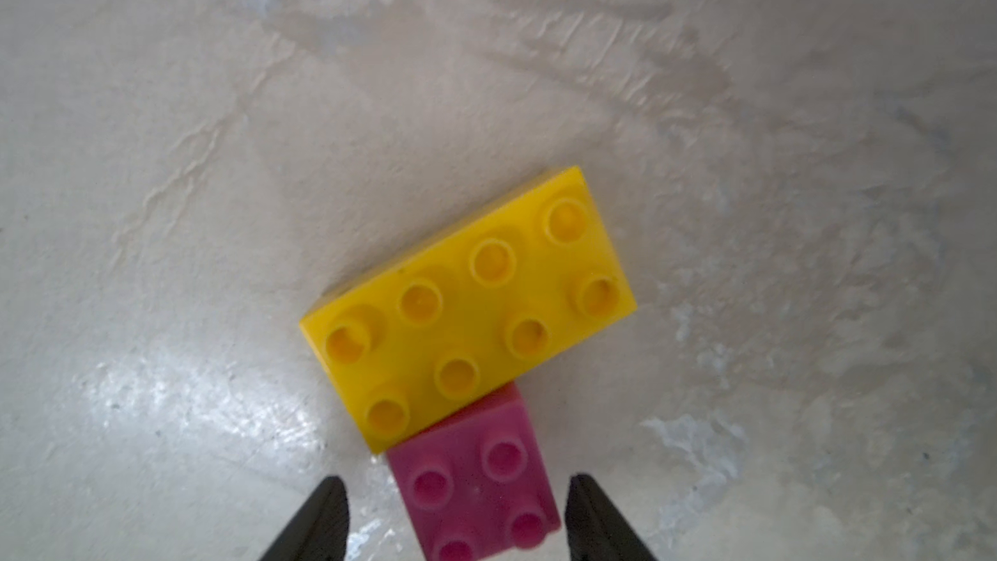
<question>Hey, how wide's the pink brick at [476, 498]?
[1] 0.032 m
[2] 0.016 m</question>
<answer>1</answer>
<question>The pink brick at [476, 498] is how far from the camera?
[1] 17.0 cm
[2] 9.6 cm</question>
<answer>2</answer>
